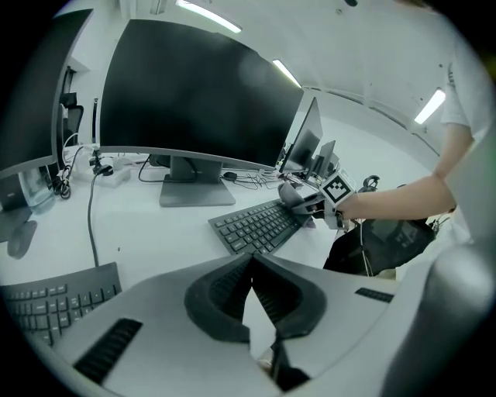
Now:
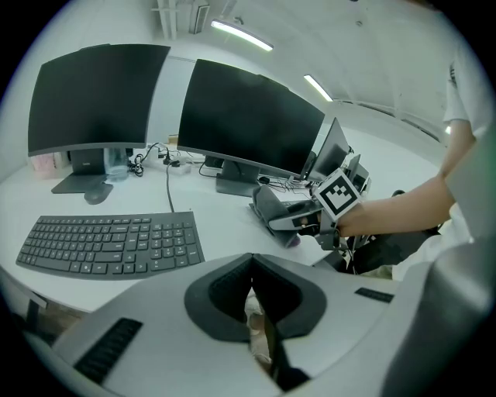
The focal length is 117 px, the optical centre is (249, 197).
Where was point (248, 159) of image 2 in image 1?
[203, 152]
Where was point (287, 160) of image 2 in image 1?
[257, 150]
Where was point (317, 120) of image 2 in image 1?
[294, 99]
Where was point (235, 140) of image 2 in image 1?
[181, 126]
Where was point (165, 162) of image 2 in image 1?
[95, 171]
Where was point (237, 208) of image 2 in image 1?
[192, 231]
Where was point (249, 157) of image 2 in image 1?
[204, 149]
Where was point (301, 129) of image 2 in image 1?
[275, 108]
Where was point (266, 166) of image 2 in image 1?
[230, 160]
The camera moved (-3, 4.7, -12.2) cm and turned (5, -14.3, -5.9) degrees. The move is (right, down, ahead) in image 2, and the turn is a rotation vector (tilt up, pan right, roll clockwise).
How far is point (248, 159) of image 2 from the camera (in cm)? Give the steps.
Match in image 1: (203, 152)
Lens distortion: small
Corrected for the turn = (203, 152) rotated by (-5, 14.3, 5.9) degrees = (239, 163)
Disparity in x = 239 - 248 = -9 px, too small to triangulate
Estimated depth ≈ 44.2 cm
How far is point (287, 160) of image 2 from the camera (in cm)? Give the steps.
Match in image 1: (257, 150)
Lens distortion: small
Corrected for the turn = (257, 150) rotated by (-5, 14.3, 5.9) degrees = (291, 162)
Disparity in x = 291 - 287 = 4 px, too small to triangulate
Estimated depth ≈ 48.1 cm
